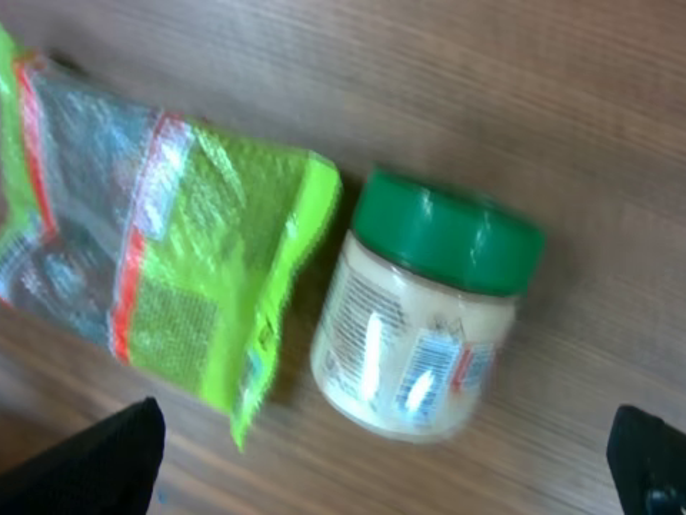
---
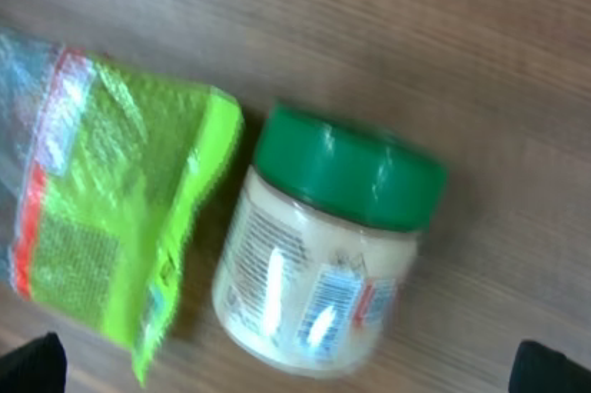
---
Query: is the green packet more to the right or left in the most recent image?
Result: left
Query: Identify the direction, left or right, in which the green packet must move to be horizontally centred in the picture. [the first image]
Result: right
